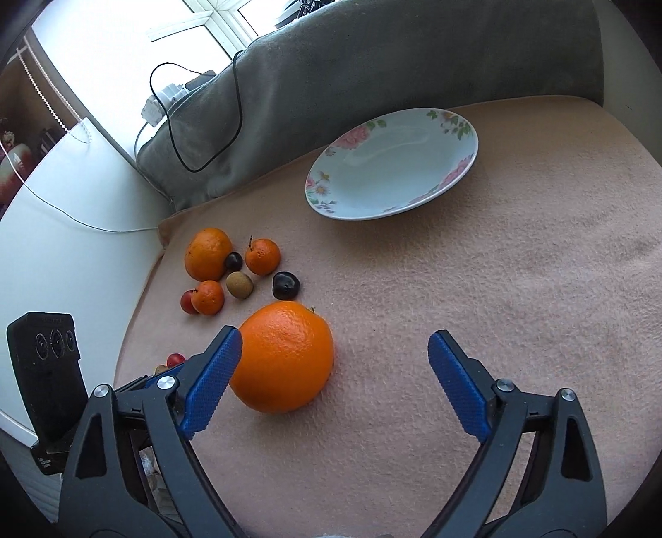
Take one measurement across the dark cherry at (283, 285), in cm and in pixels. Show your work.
Real size ≈ 2.3 cm
Opposite edges: (273, 285), (300, 285)
Size in the image = 300 - 273 = 27 px
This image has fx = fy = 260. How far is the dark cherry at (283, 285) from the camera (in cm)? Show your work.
Depth = focal length × real size / size in the image = 260 × 2.3 / 27 = 22.1 cm
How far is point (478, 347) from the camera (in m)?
0.12
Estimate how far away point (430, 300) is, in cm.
15.6
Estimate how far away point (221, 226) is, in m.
0.39
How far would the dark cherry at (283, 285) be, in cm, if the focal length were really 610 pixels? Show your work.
Depth = focal length × real size / size in the image = 610 × 2.3 / 27 = 52.0 cm
